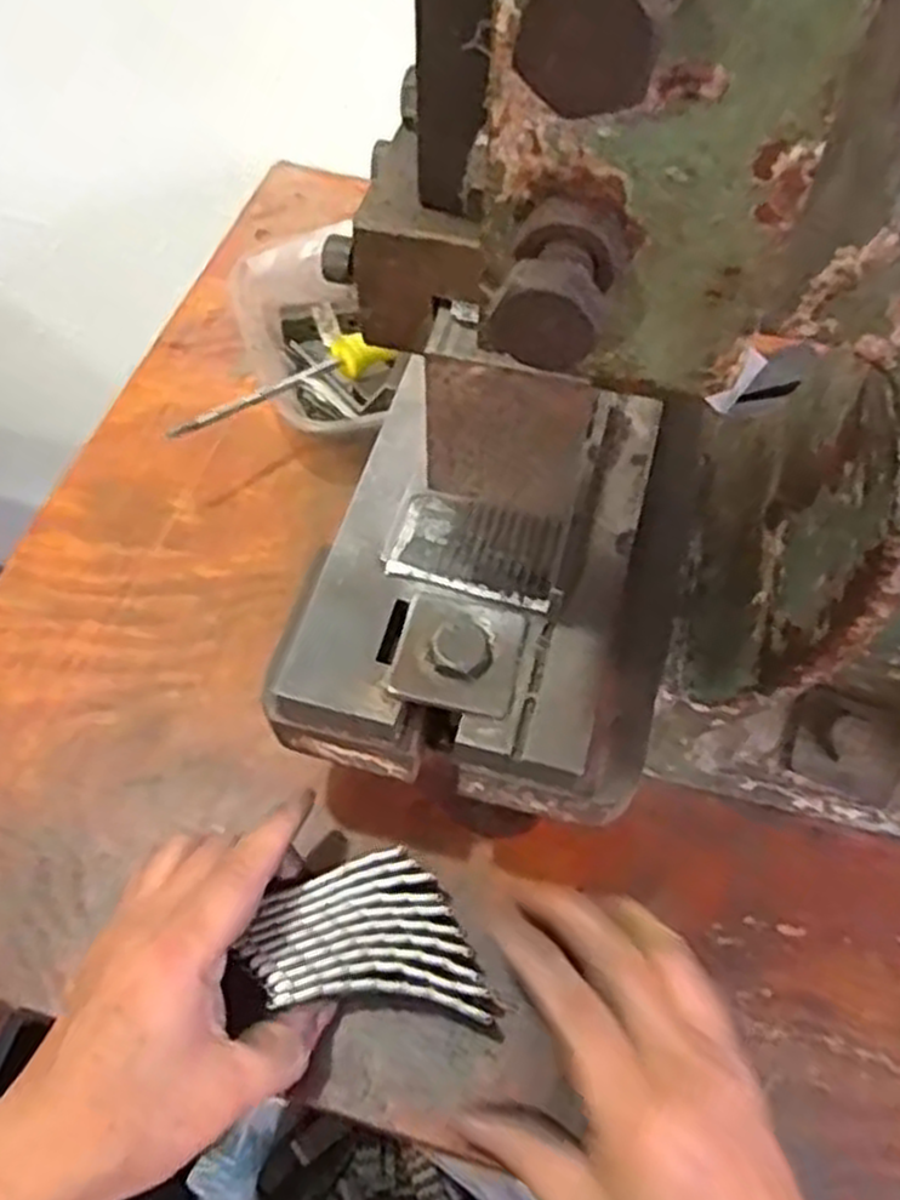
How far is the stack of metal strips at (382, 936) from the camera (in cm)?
33.2
